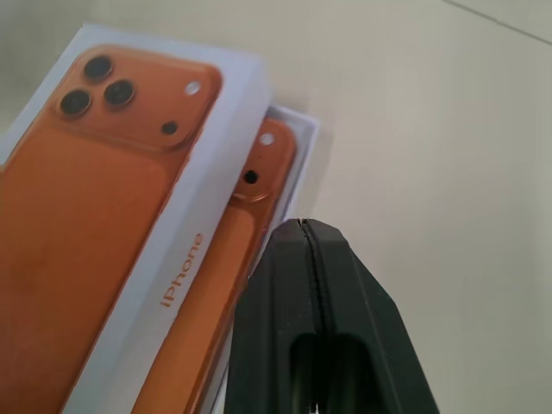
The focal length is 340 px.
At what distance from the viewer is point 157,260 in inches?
3.98

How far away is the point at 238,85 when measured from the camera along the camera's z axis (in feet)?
0.396

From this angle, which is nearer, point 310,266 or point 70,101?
point 310,266

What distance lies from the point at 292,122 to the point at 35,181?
0.099 metres

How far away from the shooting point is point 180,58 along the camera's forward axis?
0.395 feet

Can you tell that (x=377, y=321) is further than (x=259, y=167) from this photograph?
No

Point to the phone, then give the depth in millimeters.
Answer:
[259, 185], 138 millimeters

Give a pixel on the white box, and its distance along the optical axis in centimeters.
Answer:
(301,143), 14.8 centimeters

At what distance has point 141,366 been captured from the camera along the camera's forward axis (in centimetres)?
10.9

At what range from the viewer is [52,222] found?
0.348ft

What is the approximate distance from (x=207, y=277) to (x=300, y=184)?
0.174 feet

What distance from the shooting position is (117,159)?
113 millimetres

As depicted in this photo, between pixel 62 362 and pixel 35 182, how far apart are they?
57 millimetres

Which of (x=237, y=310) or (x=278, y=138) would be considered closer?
(x=237, y=310)

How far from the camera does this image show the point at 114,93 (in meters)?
0.119

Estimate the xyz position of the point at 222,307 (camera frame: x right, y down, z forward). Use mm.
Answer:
(-18, 37, 125)

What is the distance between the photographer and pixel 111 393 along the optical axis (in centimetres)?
10.1

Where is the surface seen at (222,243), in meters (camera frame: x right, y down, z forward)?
(-0.019, 0.014, 0.132)

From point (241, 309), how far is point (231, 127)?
7.2 centimetres
